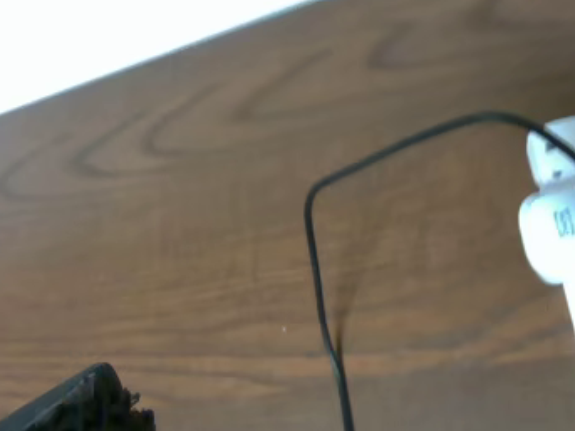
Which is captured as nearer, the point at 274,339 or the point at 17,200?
the point at 274,339

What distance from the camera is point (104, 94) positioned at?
1.986 ft

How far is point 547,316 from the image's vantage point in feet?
1.04

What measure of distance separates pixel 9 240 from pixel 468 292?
465 millimetres

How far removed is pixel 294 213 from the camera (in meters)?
0.44

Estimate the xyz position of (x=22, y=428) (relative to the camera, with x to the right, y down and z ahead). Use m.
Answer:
(-0.034, 0.028, 0.078)

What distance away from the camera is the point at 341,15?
0.49 metres

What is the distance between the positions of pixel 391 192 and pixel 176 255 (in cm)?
19.3

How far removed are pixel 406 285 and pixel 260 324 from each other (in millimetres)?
115

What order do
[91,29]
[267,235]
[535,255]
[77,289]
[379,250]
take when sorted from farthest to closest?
[91,29]
[77,289]
[267,235]
[379,250]
[535,255]

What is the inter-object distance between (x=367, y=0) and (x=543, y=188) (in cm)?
25.6

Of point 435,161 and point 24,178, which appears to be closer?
point 435,161

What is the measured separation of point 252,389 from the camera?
40.3 cm

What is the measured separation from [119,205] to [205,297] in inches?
5.64

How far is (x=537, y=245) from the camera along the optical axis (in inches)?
11.25

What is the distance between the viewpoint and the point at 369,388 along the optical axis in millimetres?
361

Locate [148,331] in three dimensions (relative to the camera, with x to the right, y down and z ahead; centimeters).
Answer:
(-10.9, 9.3, 46.7)

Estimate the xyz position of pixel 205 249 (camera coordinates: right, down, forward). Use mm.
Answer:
(-65, 27, 469)

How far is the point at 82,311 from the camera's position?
513 millimetres

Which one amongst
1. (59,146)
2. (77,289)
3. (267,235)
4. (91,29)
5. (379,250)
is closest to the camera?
(379,250)

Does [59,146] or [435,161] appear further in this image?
[59,146]

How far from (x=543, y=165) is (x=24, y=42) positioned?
0.51 metres

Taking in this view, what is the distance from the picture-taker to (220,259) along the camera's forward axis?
18.02 inches
